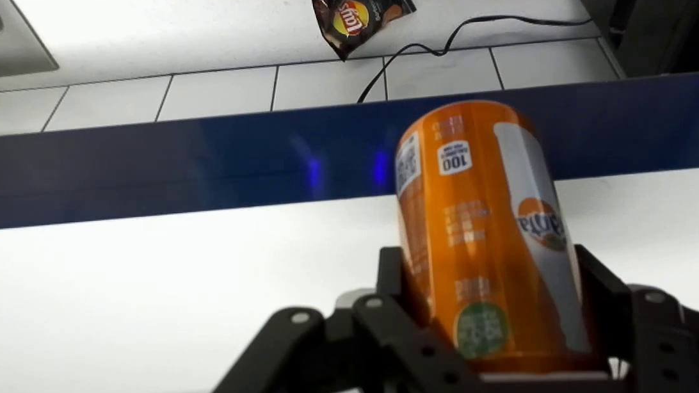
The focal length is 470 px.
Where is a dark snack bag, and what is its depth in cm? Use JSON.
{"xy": [360, 24], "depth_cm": 79.5}
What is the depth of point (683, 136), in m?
0.234
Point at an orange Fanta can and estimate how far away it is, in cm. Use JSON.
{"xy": [472, 207], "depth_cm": 14.0}
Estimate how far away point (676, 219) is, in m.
0.251
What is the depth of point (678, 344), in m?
0.094
